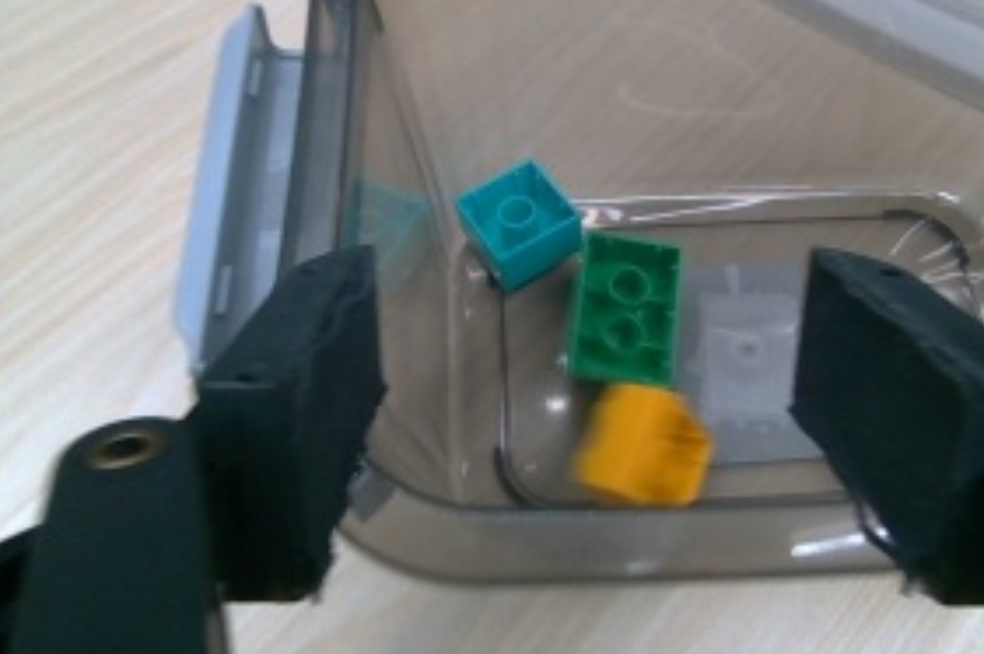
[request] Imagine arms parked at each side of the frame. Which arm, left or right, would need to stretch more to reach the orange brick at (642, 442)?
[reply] Left.
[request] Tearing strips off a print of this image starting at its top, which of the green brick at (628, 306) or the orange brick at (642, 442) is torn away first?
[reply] The green brick.
